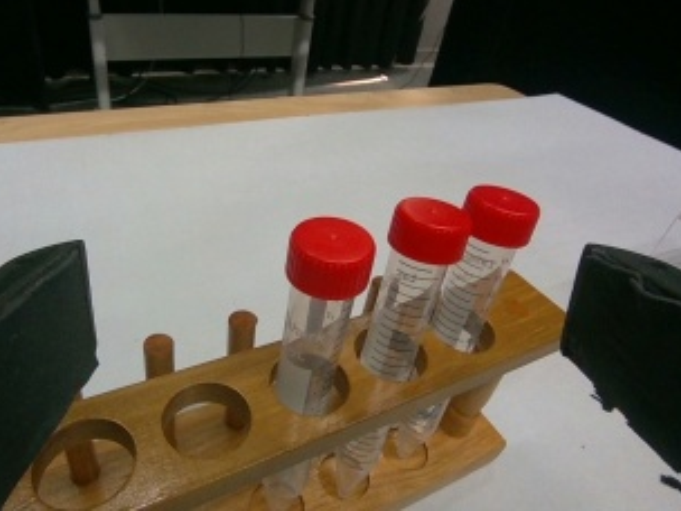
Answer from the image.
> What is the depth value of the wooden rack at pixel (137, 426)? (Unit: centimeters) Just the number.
12.1
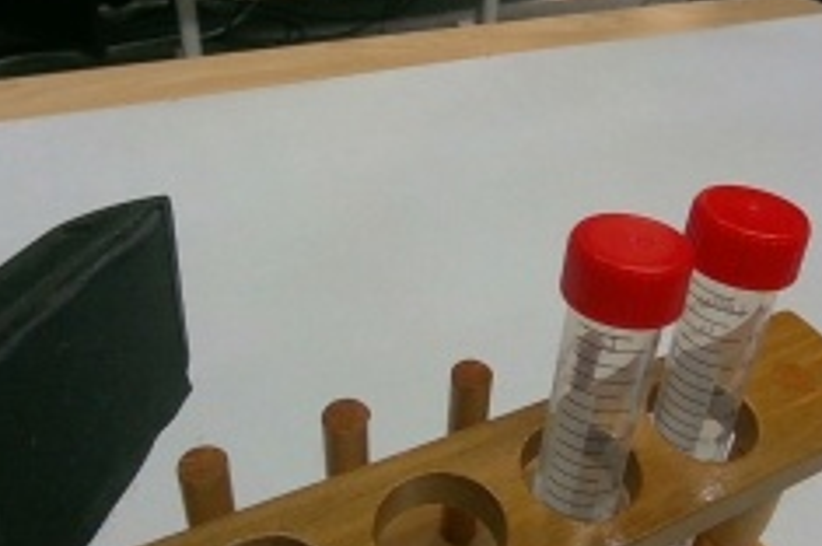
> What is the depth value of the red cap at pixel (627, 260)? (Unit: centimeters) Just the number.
11.9
